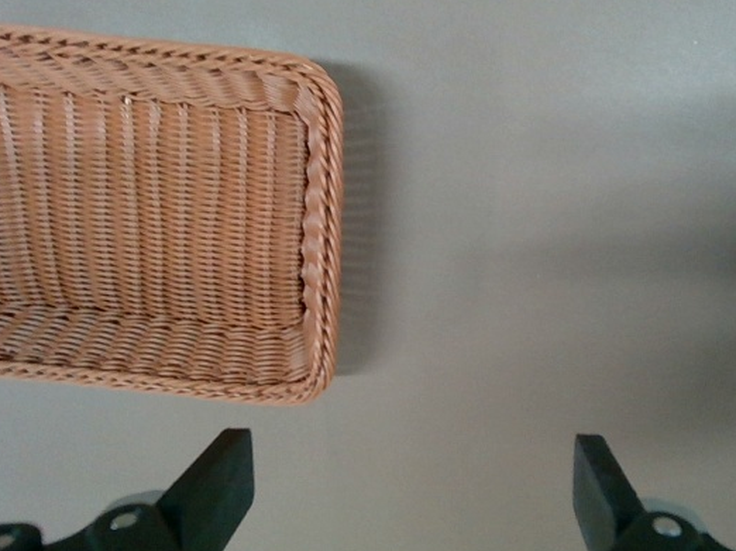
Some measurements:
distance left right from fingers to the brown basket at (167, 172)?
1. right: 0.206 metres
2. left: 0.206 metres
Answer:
2. left: 0.206 metres
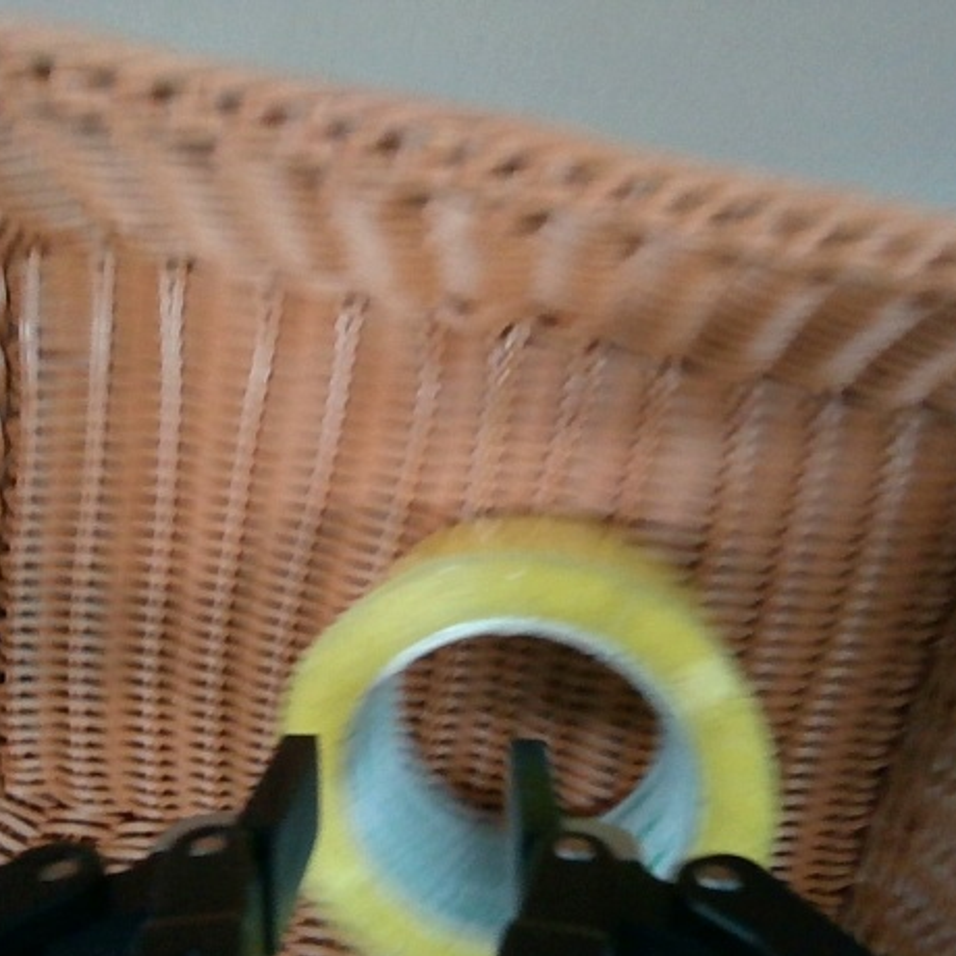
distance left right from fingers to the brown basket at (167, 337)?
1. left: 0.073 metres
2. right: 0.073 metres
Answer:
1. left: 0.073 metres
